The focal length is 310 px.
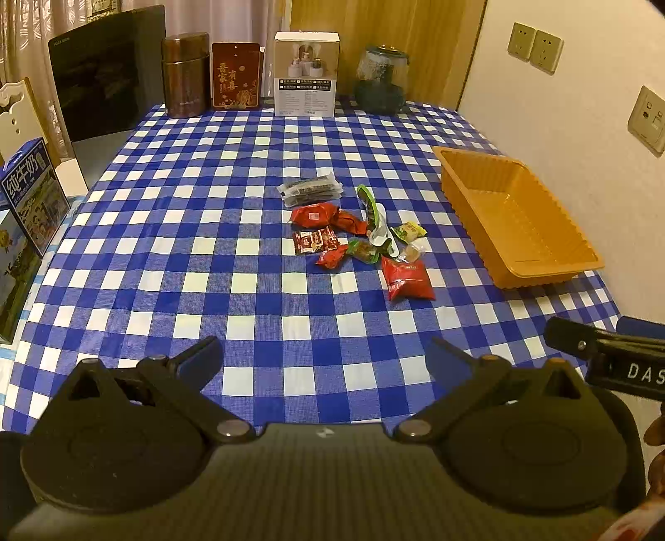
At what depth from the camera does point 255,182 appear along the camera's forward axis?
1.517 ft

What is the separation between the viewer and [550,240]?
1.362 ft

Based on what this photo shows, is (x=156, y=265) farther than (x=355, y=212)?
No

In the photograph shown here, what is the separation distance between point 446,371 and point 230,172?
45.8 centimetres

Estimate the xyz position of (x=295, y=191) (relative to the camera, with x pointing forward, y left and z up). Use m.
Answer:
(0.424, 0.038, 0.100)

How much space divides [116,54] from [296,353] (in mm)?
925

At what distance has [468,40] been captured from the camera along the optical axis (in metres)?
0.628

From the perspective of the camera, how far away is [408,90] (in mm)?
752

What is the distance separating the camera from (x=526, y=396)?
0.064m

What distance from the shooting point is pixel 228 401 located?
24.6cm

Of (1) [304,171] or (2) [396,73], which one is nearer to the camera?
(1) [304,171]

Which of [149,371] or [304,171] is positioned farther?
[304,171]

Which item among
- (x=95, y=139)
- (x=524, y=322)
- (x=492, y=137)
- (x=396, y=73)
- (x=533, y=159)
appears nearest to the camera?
(x=524, y=322)

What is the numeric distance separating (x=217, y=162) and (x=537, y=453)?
1.789 feet

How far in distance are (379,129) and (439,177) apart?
196mm

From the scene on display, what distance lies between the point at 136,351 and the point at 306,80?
592mm

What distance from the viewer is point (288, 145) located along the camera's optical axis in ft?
1.806

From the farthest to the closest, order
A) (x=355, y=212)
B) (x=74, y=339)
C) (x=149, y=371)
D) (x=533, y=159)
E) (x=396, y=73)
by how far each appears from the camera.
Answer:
(x=396, y=73), (x=533, y=159), (x=355, y=212), (x=74, y=339), (x=149, y=371)

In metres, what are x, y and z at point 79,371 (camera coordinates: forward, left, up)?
(0.069, 0.075, -0.033)

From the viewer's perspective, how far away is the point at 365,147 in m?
0.568

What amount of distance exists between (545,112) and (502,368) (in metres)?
0.679

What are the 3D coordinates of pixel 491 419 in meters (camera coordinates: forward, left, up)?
(0.057, -0.039, -0.036)

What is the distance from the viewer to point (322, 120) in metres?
0.630
